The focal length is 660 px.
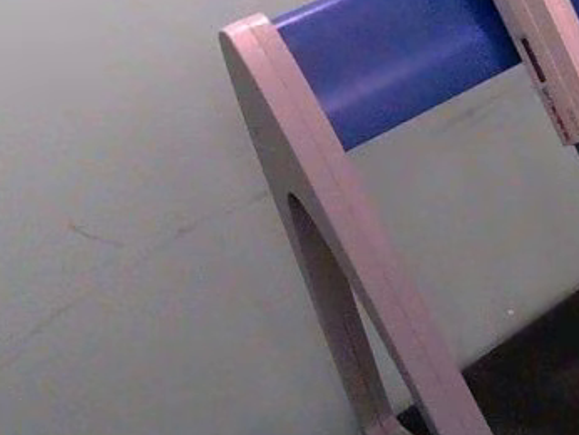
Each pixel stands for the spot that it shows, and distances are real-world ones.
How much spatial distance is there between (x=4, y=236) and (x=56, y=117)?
0.070 metres

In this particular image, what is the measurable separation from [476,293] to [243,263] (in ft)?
0.530

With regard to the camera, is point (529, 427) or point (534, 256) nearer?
point (529, 427)

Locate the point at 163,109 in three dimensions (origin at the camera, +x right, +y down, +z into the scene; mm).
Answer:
(-70, -60, 367)

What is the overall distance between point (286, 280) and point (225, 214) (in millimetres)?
58

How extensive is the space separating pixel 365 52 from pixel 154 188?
0.676ft

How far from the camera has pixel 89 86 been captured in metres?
0.353

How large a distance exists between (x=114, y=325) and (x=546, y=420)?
0.237 meters

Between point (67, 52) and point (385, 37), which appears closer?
point (385, 37)

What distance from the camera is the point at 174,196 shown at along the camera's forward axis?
14.98 inches

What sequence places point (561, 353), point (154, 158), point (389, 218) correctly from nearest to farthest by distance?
point (561, 353) < point (154, 158) < point (389, 218)

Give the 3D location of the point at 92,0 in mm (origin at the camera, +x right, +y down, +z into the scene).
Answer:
(-103, -114, 343)

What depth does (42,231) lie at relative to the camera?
14.37 inches

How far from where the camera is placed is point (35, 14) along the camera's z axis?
1.106 feet

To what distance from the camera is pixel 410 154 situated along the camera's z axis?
41.5 cm

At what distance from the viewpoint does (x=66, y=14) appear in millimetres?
341

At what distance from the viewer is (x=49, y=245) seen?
368mm

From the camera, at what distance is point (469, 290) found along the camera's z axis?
1.456ft

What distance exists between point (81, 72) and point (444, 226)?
0.794 ft

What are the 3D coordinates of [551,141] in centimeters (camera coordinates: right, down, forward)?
(18.1, -5.2, 44.4)

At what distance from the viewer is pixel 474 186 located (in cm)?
43.3

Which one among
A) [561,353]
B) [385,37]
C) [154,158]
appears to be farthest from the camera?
[154,158]
